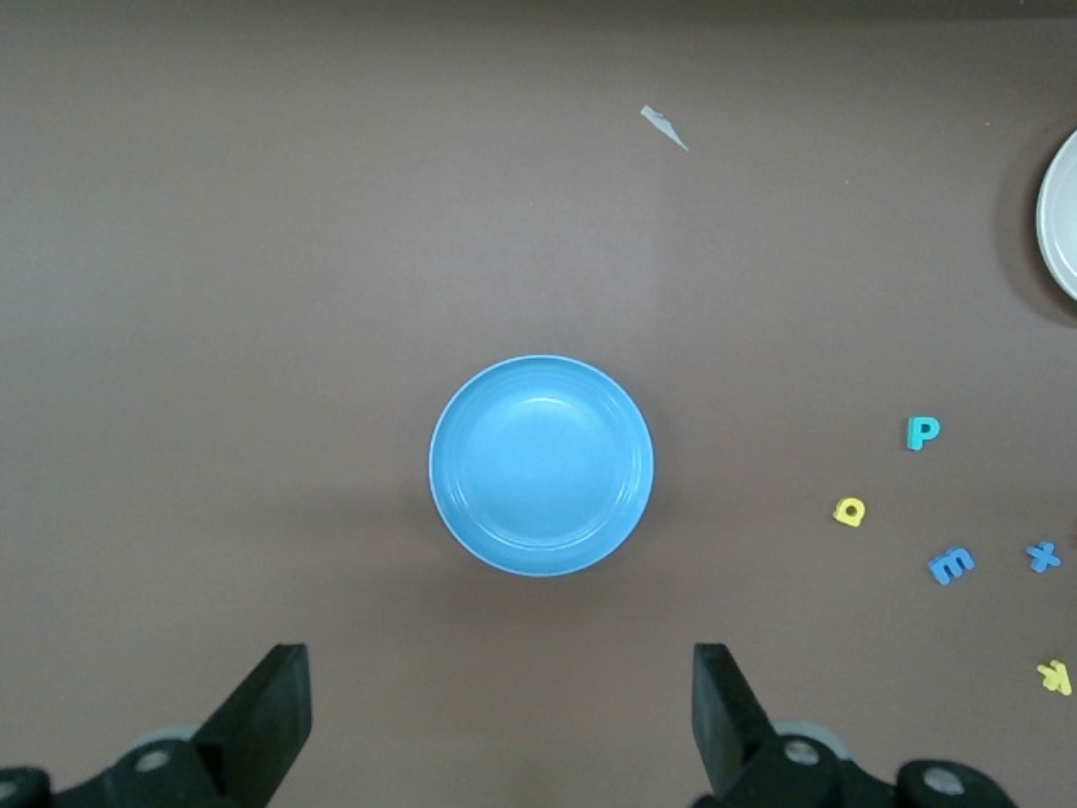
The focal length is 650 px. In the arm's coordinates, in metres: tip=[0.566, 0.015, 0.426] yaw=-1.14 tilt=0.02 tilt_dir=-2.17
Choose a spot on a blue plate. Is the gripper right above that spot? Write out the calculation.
Blue plate: at (541, 446)
Where the gripper would land: (527, 430)
Offset right in the image ≈ 0.012 m
Offset up in the image ≈ -0.015 m
Image right, in the arm's axes = (cos(yaw), sin(yaw)) = (cos(-1.14), sin(-1.14)) = (0.418, -0.909)
Image up, in the arm's axes = (-sin(yaw), cos(yaw)) = (0.909, 0.418)
Move = offset right * image right + offset up * image up = 0.012 * (0.418, -0.909) + (-0.015) * (0.909, 0.418) = (-0.009, -0.017) m
Goal = tip + move = (0.566, 0.015) + (-0.009, -0.017) = (0.557, -0.002) m
Length of the move = sqrt((-0.009)^2 + (-0.017)^2) = 0.019 m
Lined up (within 0.02 m)? 0.019 < 0.02, so yes
